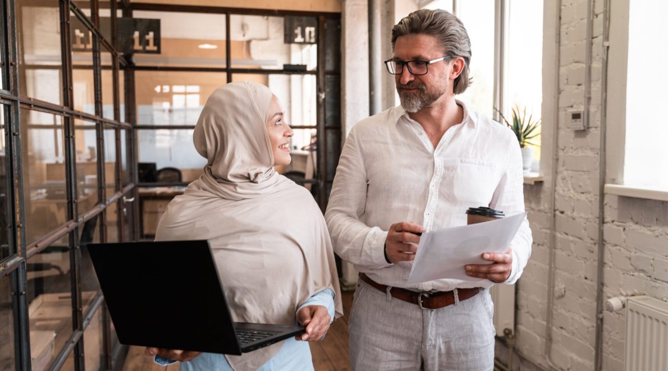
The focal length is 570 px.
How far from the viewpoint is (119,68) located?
427 centimetres

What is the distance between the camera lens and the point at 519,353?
305 cm

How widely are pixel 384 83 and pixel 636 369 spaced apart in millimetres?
3616

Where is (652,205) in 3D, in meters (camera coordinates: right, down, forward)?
(1.15, 0.07, 2.06)

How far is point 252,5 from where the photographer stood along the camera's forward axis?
5281 mm

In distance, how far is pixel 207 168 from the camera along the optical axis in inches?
60.9

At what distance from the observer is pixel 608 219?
230cm

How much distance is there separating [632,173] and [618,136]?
154 millimetres

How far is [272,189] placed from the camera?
5.01ft

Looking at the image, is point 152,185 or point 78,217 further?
point 152,185

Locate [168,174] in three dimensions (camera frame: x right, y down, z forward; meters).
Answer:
(-1.52, -0.10, 5.23)

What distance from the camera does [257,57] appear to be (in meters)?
5.37

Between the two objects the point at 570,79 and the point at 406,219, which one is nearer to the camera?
the point at 406,219

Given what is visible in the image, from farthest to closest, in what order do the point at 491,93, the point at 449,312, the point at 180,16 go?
the point at 180,16 → the point at 491,93 → the point at 449,312

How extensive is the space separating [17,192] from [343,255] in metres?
0.92

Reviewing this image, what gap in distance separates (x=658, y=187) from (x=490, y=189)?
0.88m

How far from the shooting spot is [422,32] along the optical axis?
5.56 feet

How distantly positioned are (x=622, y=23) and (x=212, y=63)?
12.5 feet

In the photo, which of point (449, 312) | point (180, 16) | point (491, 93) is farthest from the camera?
point (180, 16)

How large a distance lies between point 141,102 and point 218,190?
401 cm

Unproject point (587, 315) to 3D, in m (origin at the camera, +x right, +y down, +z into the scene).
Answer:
(1.09, 0.56, 2.46)

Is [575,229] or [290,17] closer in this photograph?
[575,229]

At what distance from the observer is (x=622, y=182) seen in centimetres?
220
